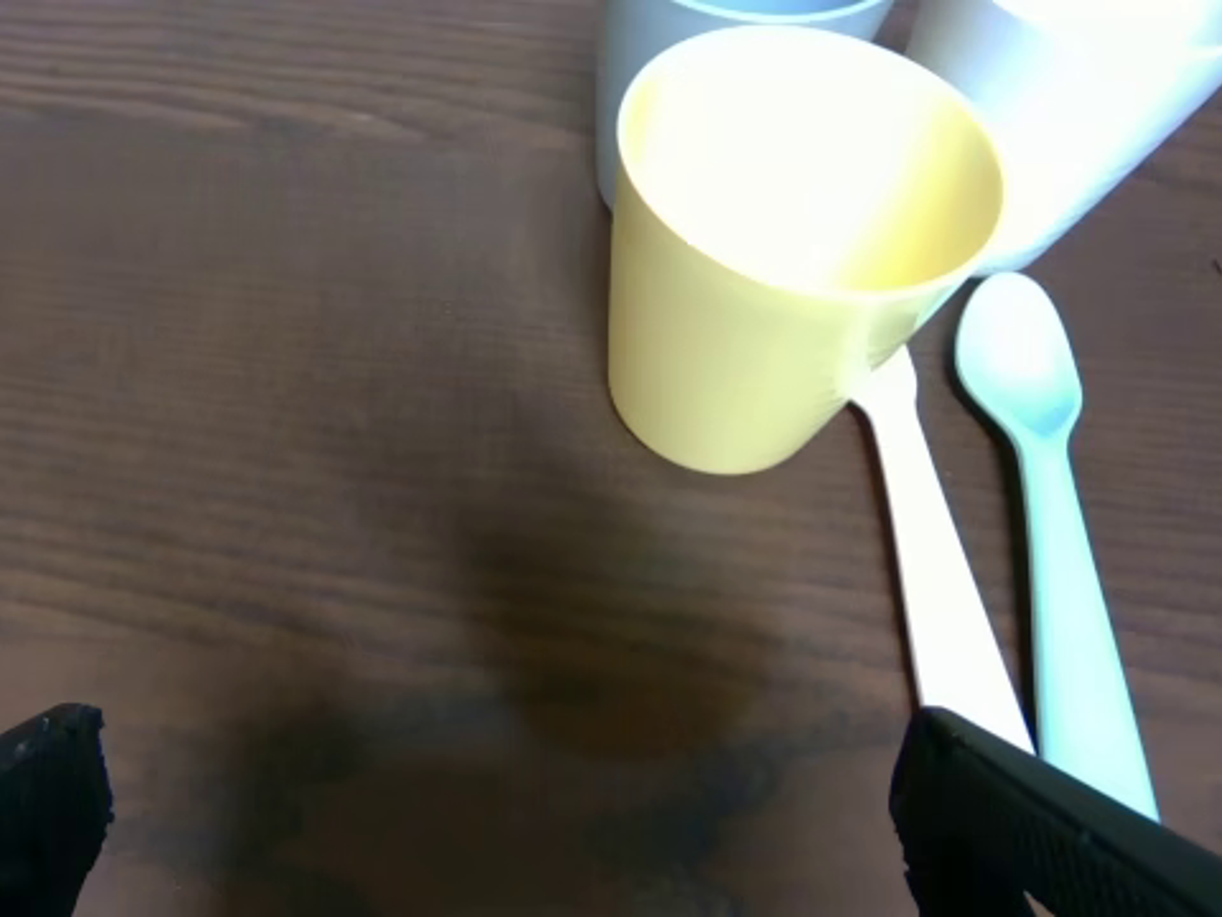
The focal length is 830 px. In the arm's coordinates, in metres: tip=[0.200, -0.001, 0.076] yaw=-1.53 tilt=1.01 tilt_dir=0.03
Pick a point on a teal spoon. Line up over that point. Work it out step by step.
Teal spoon: pixel (1019, 373)
Spot straight below the gripper: (473, 848)
Error right in the picture ≈ 0.149 m
Error up in the picture ≈ 0.120 m
Picture right, in the arm's axes = (cos(yaw), sin(yaw)) = (cos(-1.53), sin(-1.53)) = (0.041, -0.999)
Picture up, in the arm's axes = (-sin(yaw), cos(yaw)) = (0.999, 0.041)
Move = error right × picture right + error up × picture up = 0.149 × (0.041, -0.999) + 0.120 × (0.999, 0.041) = (0.126, -0.144) m
Goal = tip + move = (0.200, -0.001) + (0.126, -0.144) = (0.326, -0.145) m
Distance to move = √(0.126² + (-0.144)²) = 0.191 m
Lined up to begin with (within 0.02 m)? 0.191 ≥ 0.02, so no
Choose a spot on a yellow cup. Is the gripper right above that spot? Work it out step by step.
Yellow cup: pixel (808, 202)
Spot straight below the gripper: (473, 848)
Error right in the picture ≈ 0.080 m
Error up in the picture ≈ 0.141 m
Picture right, in the arm's axes = (cos(yaw), sin(yaw)) = (cos(-1.53), sin(-1.53)) = (0.041, -0.999)
Picture up, in the arm's axes = (-sin(yaw), cos(yaw)) = (0.999, 0.041)
Move = error right × picture right + error up × picture up = 0.080 × (0.041, -0.999) + 0.141 × (0.999, 0.041) = (0.144, -0.074) m
Goal = tip + move = (0.200, -0.001) + (0.144, -0.074) = (0.344, -0.075) m
Distance to move = √(0.144² + (-0.074)²) = 0.162 m
Lined up (within 0.02 m)? 0.162 ≥ 0.02, so no
